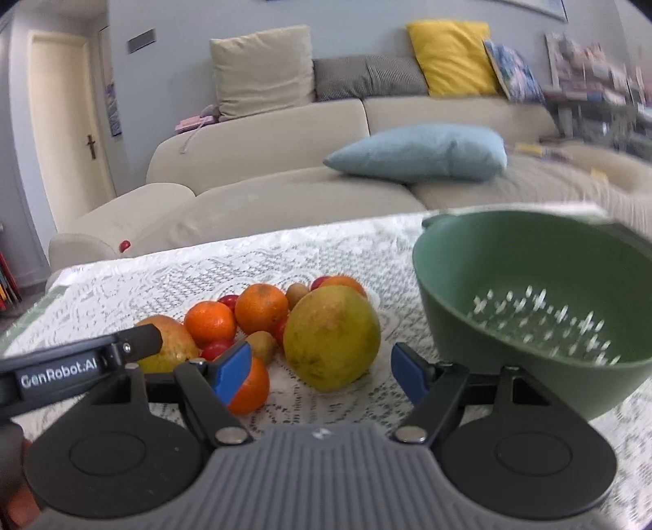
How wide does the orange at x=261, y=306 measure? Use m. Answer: 0.046
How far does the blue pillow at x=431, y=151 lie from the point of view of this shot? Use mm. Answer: 620
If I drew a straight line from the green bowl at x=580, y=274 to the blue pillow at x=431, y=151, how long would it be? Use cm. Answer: 50.8
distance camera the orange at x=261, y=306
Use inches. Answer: 9.5
